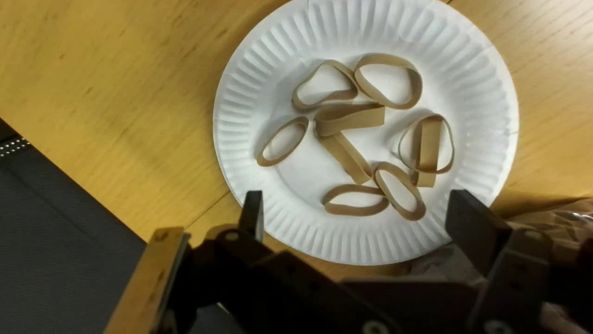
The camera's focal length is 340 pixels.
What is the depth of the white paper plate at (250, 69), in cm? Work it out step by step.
Real span ≈ 22.9 cm
Edges: (213, 133), (518, 133)
Span in pixels = 518 - 213 = 305 px
Depth = focal length · real span / span in pixels = 340 · 22.9 / 305 = 25.5 cm
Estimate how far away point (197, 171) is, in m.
0.32
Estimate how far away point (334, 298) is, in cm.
7.7
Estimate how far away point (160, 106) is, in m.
0.30
